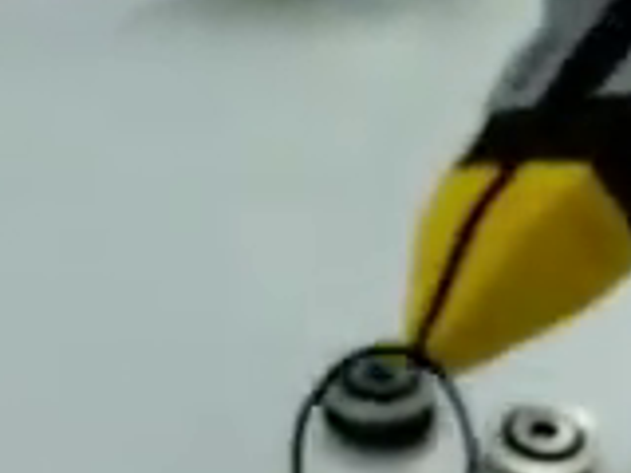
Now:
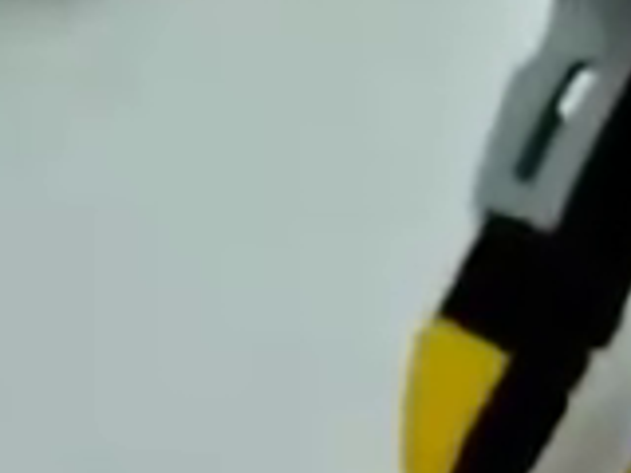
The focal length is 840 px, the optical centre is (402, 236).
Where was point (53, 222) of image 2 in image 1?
[251, 181]
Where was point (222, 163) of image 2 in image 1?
[363, 171]
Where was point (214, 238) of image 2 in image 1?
[346, 210]
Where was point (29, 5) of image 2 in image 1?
[249, 28]
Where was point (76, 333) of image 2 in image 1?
[256, 239]
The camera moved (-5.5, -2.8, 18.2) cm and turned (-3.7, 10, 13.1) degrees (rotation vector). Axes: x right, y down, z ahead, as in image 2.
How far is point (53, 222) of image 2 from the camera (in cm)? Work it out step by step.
Same point in image 1: (251, 181)
Lens distortion: too large to triangulate
Depth by eye ≈ 28.9 cm
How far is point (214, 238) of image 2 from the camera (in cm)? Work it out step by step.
Same point in image 1: (346, 210)
Lens distortion: small
With the camera's turn undone = (346, 210) rotated by (3.7, -10, -13.1) degrees = (185, 185)
Shift in y = 185 − 238 = -53 px
Pixels from centre = 185 − 236 = -51 px
Depth = (focal length × move down − pixels from centre × move ahead) ÷ shift = (840 × (-2.8) − (-51) × 18.2) ÷ (-53) = (-2352 − (-928.2)) ÷ (-53) = -1423.8 ÷ (-53) = 26.9 cm
